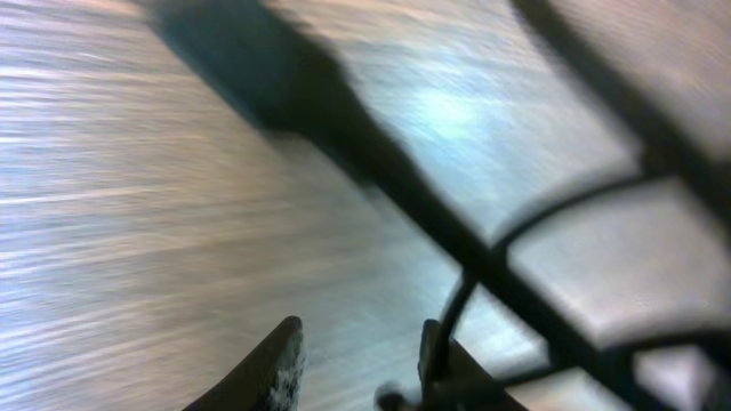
### Point (486,179) further away than point (166,110)? Write 1 for yes and 0 for no.
1

### What's the difference between how far point (514,39) is and how far point (109,79) is from the camera? No need to be exact. Write numbers in words.
seven centimetres

### Quick check: how far is point (514,39) from point (109,79)? No need to be exact. Write numbers in words.
sixteen centimetres

### Distance of point (224,119) from the lens? No need to be exact. Write numbers in words.
eleven centimetres

